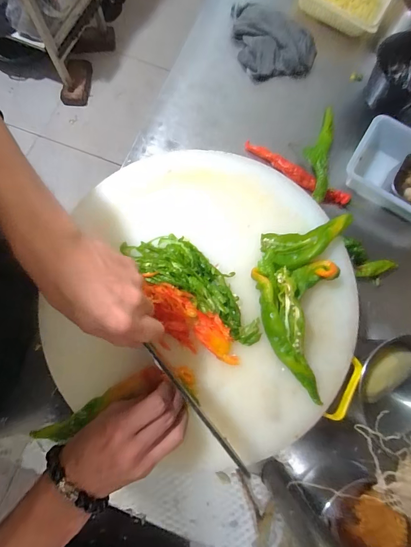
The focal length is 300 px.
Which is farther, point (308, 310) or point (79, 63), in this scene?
point (79, 63)

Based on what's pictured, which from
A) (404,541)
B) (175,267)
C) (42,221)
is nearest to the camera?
(42,221)

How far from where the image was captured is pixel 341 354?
407 millimetres

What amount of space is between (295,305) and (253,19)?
60.6 centimetres

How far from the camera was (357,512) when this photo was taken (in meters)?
0.47

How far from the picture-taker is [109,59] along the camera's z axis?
1.49 metres

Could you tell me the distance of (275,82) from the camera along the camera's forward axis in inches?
24.16

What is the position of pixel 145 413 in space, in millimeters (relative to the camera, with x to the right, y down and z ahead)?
(-58, 134, 305)

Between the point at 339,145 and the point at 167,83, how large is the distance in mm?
387

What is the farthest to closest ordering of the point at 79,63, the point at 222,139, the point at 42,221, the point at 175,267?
the point at 79,63
the point at 222,139
the point at 175,267
the point at 42,221

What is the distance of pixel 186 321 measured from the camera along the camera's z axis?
1.275ft

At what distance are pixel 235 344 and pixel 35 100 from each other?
1.59 metres

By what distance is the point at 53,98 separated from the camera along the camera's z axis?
139.5 centimetres

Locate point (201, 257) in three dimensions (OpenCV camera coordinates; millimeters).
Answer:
(-6, -23, 406)

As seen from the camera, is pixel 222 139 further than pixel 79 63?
No

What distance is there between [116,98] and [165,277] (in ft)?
4.79

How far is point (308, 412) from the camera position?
0.39m

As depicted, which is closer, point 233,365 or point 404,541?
point 233,365

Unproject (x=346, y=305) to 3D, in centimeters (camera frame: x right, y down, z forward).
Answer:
(19.0, 4.1, 41.9)

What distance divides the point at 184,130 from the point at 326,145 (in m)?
0.28

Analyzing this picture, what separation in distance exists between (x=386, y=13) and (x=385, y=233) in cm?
46.9

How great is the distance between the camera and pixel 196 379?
38.8 centimetres

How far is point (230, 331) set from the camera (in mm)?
394
